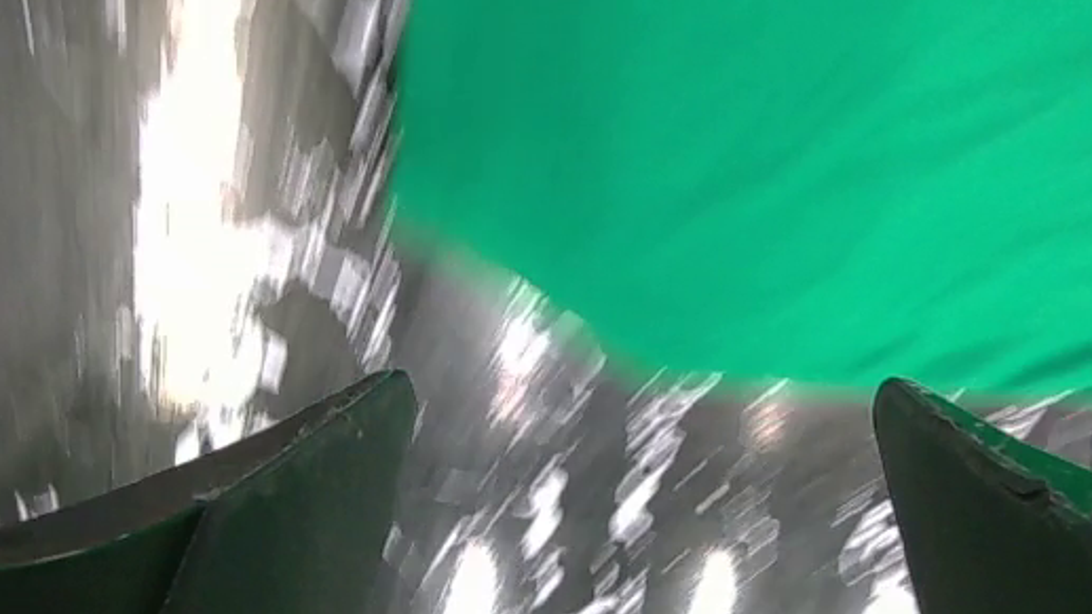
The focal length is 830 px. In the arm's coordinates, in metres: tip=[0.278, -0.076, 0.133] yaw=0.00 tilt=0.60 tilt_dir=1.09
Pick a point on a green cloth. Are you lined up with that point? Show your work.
Green cloth: pixel (850, 83)
Where the gripper would land if it went straight down: (533, 232)
Error right in the image ≈ 0.103 m
Error up in the image ≈ 0.044 m
Image right, in the arm's axes = (cos(yaw), sin(yaw)) = (cos(0.00), sin(0.00)) = (1.000, 0.000)
Image up, in the arm's axes = (-sin(yaw), cos(yaw)) = (0.000, 1.000)
Move = error right * image right + error up * image up = 0.103 * (1.000, 0.000) + 0.044 * (0.000, 1.000) = (0.103, 0.044) m
New position = tip + move = (0.278, -0.076) + (0.103, 0.044) = (0.381, -0.032) m
Distance to move = sqrt(0.103^2 + 0.044^2) = 0.112 m
Lined up (within 0.02 m)? 0.112 >= 0.02, so no
